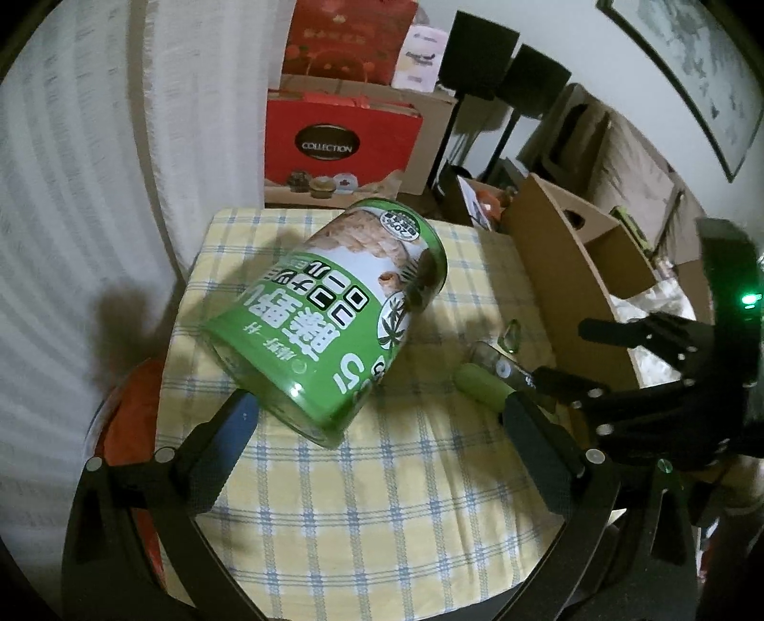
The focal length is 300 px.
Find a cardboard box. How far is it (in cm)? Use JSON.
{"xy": [436, 106], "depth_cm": 49.9}
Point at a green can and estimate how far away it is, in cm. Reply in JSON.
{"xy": [309, 339], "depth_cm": 12.6}
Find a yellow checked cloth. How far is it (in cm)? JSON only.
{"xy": [425, 516], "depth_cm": 16.6}
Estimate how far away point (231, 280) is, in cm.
24.2
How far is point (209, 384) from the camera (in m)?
0.188
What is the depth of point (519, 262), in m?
0.351
